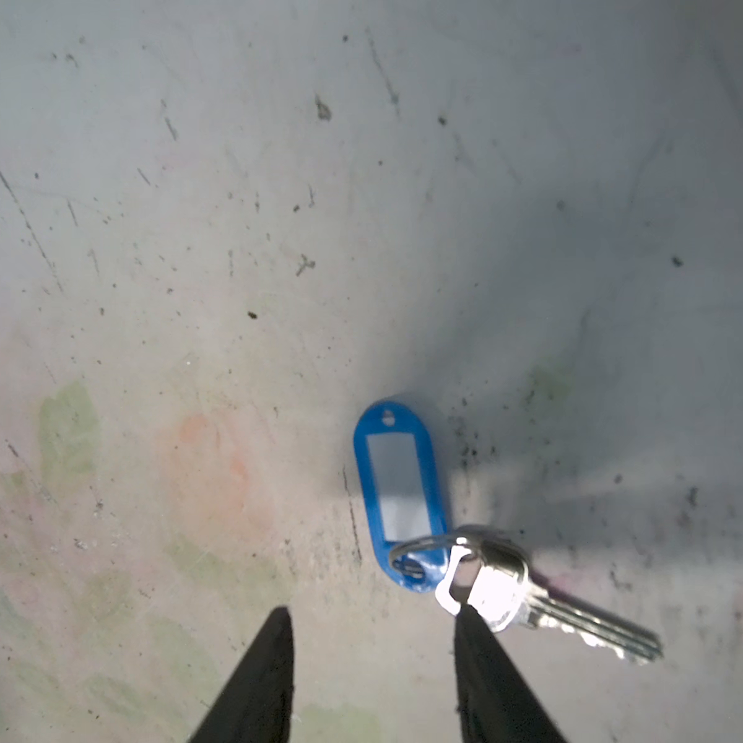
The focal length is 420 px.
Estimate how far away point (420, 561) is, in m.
0.114
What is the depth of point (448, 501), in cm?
10.9
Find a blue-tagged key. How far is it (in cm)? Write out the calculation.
Position in the image: (392, 444)
Opposite edges: (384, 401), (420, 592)
Size in the image = sqrt((420 - 384)^2 + (592 - 401)^2) = 194 px
Physical size: about 5.1 cm
Distance from the camera = focal length * physical size / size in the image = 420 * 5.1 / 194 = 11.0 cm
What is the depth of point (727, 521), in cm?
8.9
